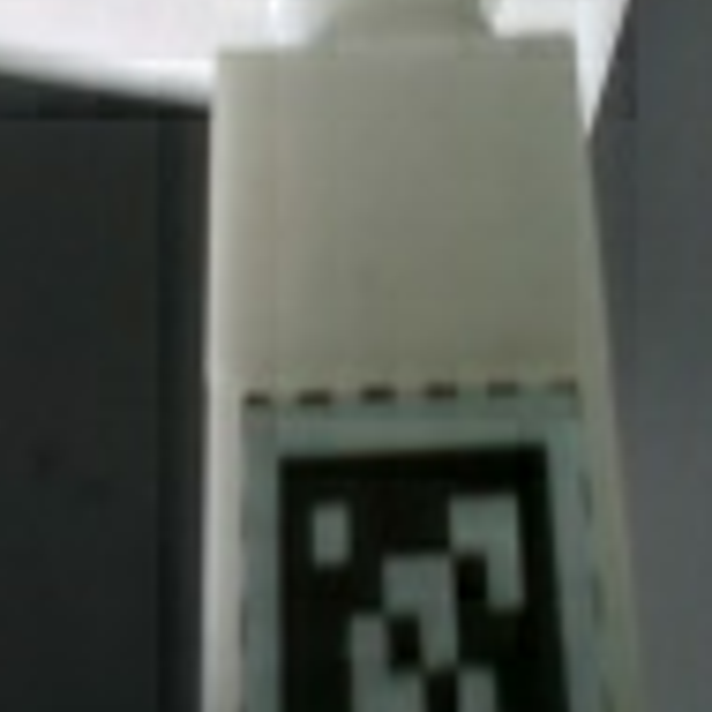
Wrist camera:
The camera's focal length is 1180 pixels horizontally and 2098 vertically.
is the camera less than 0.22 m away from the spot at pixel (168, 453)
No

Tell me the distance from the viewpoint to the spot at pixel (146, 603). Report lengths in m. A rough figure will do. Just the number.
0.33

What's the z-distance of the spot at pixel (86, 123) from the camera in m? A rough figure will do. Just the number.
0.25

Judging from the image, how far is the spot at pixel (168, 326) from the spot at pixel (86, 168) in m? A rough figure will do. Just the number.
0.03

More than 0.7 m between the camera and the spot at pixel (648, 393)?
No

